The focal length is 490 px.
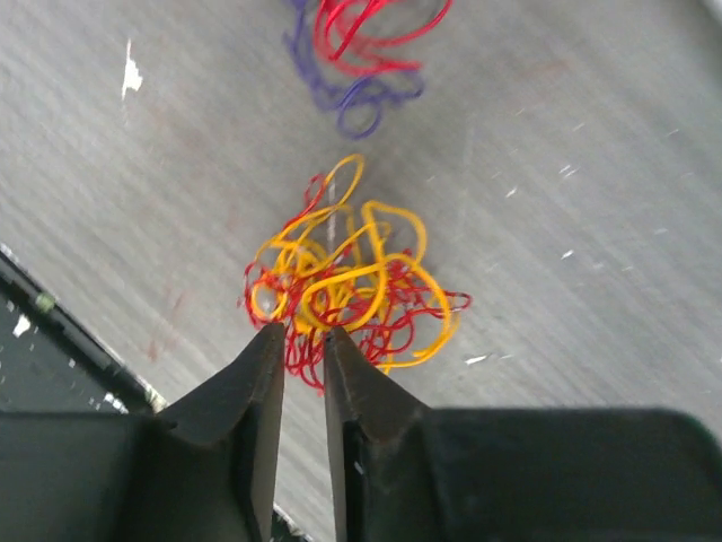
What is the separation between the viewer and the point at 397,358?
0.706 ft

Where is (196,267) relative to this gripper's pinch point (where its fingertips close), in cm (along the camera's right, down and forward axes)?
(-5.4, -2.2, 6.2)

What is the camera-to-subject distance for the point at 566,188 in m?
0.207

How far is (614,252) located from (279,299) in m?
0.138

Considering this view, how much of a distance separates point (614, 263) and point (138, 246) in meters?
0.203

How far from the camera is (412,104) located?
7.95 inches

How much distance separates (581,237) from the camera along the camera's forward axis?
0.210 meters

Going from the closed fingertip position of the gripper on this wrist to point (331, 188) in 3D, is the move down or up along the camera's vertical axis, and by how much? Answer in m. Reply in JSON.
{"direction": "up", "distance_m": 0.055}

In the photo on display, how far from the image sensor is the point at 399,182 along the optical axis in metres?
0.206

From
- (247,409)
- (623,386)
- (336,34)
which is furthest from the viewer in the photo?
(623,386)

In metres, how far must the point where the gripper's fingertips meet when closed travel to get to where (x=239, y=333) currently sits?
0.075

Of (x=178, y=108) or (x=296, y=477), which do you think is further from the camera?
(x=296, y=477)

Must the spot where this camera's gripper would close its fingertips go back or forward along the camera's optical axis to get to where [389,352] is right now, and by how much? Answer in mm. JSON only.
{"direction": "forward", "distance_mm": 65}

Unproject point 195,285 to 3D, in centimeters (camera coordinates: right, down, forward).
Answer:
(-7.4, 0.6, 21.1)

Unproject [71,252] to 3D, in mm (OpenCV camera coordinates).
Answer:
(-131, -9, 208)

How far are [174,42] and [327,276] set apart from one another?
0.386 ft

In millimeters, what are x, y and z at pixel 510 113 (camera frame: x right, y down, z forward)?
(59, -63, 203)

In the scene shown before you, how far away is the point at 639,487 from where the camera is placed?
33 mm

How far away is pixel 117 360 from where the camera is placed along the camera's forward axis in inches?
8.51

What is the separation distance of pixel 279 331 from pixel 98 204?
12.6 centimetres

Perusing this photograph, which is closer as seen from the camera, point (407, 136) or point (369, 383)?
point (369, 383)

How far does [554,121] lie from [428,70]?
0.179 feet

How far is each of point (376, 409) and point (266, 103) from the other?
15.6 centimetres

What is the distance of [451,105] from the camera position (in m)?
0.202

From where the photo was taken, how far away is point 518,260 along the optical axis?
21.1cm

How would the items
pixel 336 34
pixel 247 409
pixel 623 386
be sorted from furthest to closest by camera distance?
pixel 623 386 > pixel 336 34 > pixel 247 409
